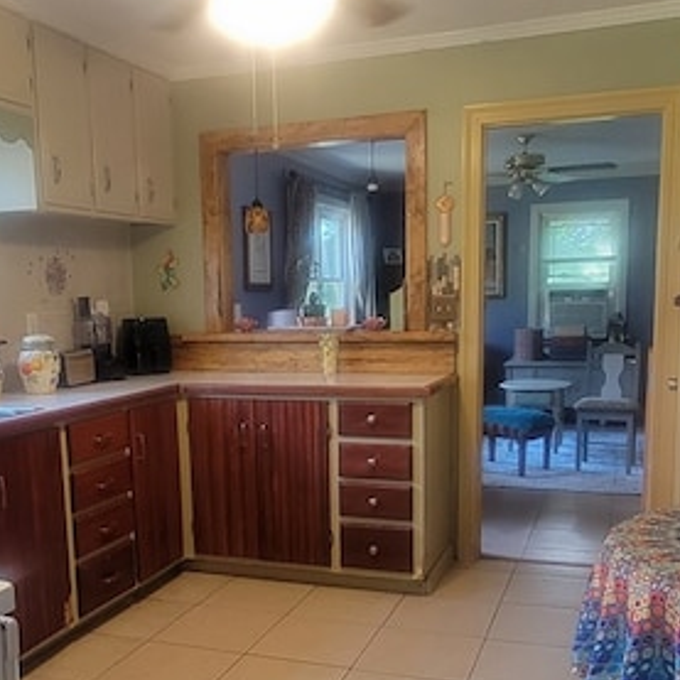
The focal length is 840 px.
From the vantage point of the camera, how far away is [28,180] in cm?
345

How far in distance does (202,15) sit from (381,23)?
739mm

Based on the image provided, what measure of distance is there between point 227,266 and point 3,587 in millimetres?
3391

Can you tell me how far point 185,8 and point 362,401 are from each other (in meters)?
1.67

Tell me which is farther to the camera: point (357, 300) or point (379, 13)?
point (357, 300)

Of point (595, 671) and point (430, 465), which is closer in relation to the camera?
point (595, 671)

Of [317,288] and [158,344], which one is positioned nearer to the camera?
[158,344]

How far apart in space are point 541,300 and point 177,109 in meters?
4.86

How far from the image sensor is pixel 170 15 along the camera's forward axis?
3.56m

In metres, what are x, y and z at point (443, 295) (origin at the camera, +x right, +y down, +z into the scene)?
(0.48, -0.19, 4.04)

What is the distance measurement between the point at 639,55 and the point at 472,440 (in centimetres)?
181

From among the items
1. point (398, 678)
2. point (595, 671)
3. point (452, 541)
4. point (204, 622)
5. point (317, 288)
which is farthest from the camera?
point (317, 288)

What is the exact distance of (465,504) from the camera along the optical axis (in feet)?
13.4

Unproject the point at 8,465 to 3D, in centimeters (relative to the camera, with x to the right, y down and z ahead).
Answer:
(-111, 43, 276)

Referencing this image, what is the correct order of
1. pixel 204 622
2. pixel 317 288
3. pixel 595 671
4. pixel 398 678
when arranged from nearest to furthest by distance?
pixel 595 671, pixel 398 678, pixel 204 622, pixel 317 288

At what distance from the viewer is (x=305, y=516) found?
3683mm

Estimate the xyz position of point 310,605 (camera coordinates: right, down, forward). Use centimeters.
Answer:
(-13, 113, 347)

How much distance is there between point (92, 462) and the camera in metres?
3.21

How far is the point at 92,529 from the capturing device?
10.5 feet

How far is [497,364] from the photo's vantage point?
27.7 ft

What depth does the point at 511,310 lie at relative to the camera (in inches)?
334

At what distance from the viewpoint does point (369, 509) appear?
3603 mm

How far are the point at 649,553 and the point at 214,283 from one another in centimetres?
312
